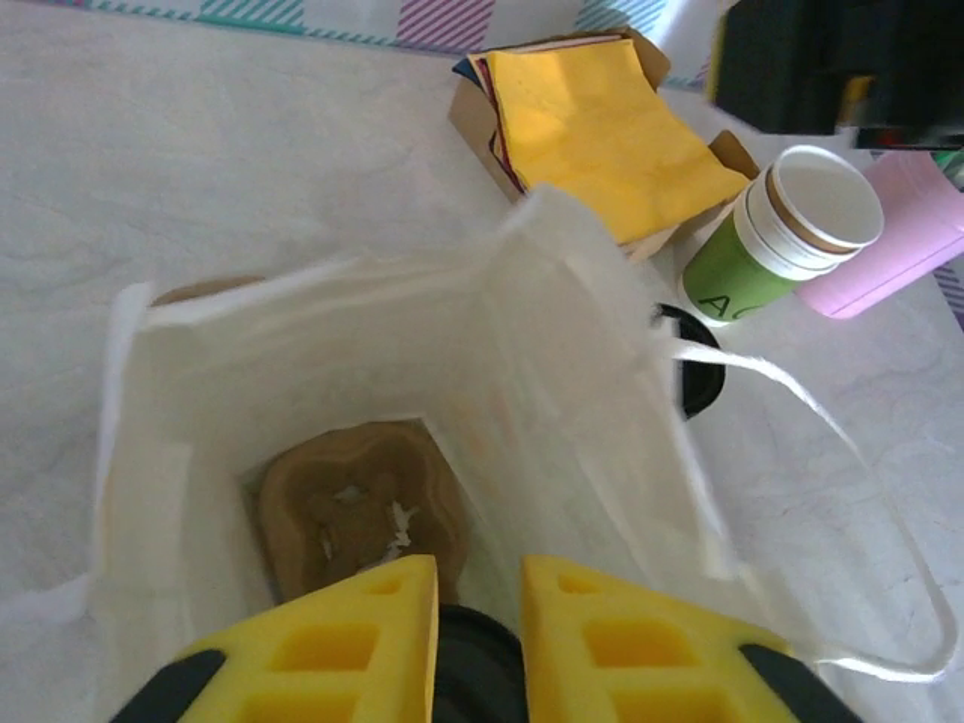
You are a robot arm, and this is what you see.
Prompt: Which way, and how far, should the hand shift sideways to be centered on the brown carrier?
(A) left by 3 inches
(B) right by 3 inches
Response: A

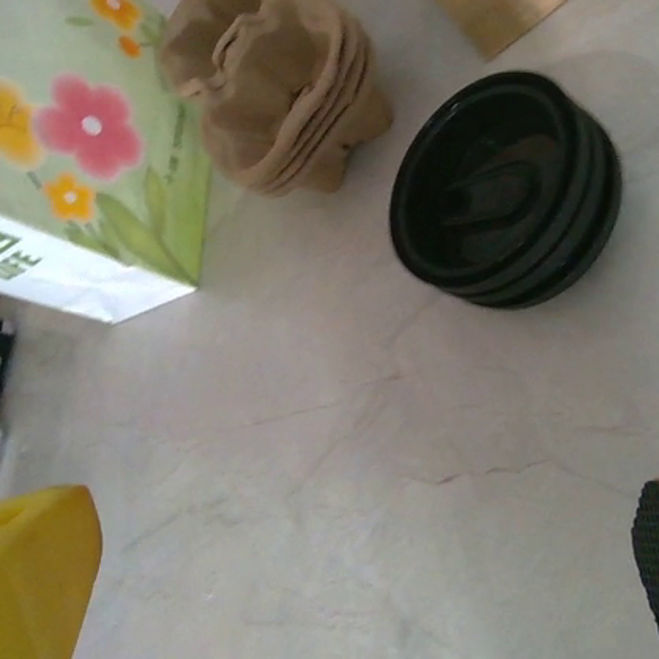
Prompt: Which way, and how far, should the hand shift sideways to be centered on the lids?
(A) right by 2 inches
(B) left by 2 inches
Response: A

